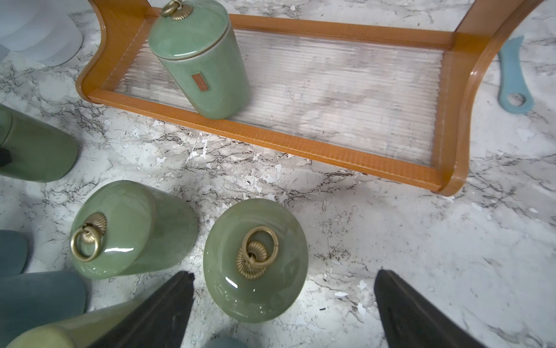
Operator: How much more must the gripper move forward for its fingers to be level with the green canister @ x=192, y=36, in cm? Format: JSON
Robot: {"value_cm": 14}
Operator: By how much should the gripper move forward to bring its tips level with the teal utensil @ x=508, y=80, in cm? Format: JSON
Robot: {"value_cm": 19}
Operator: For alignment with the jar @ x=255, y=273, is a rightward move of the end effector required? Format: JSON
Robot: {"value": false}
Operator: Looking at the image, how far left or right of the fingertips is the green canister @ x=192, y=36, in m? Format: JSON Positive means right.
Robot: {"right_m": -0.08}
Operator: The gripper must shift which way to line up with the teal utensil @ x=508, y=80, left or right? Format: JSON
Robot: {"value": "right"}
